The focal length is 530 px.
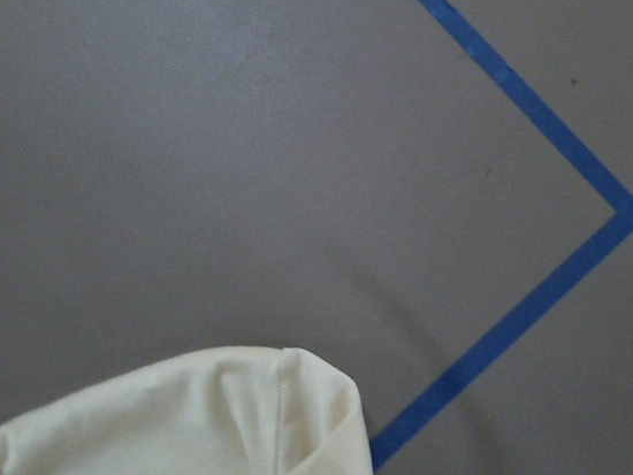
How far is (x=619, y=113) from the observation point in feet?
0.735

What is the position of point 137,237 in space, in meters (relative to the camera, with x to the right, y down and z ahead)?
(-0.073, 0.000, 0.217)

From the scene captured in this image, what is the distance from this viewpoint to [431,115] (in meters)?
0.225

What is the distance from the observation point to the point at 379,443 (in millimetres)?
208

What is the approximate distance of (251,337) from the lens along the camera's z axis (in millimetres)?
213

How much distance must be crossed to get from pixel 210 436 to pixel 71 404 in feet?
0.178

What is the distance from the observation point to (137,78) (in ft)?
0.744

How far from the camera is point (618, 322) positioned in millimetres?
213

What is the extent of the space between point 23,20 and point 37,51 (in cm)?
1.6

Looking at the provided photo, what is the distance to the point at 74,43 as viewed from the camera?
0.229 m

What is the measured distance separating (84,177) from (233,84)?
7.3 cm

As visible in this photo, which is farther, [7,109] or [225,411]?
[7,109]

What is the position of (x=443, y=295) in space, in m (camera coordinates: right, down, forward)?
(0.052, 0.023, 0.215)

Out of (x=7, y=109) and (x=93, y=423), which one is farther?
(x=7, y=109)

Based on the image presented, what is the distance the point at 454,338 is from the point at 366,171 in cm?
7.7

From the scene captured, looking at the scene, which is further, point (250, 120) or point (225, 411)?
point (250, 120)

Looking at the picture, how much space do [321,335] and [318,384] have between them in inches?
0.79

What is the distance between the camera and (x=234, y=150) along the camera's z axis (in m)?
0.222

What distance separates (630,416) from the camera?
209mm

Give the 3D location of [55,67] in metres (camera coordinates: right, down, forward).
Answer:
(-0.111, -0.073, 0.228)

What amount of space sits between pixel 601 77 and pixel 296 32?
132mm
